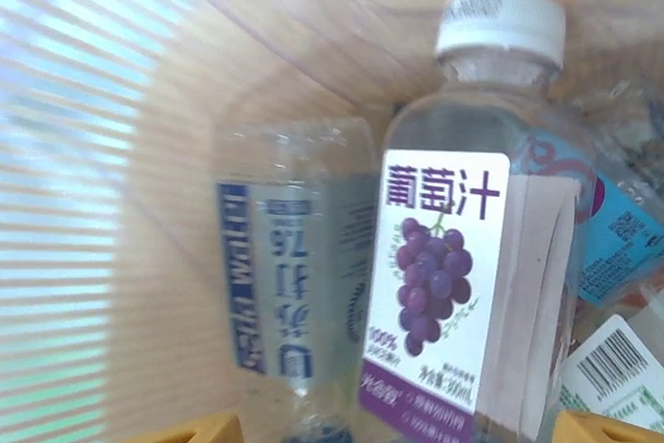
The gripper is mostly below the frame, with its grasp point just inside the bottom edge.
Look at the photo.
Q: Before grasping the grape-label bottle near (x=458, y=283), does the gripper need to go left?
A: no
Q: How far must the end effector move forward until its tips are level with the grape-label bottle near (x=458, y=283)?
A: Something like 57 mm.
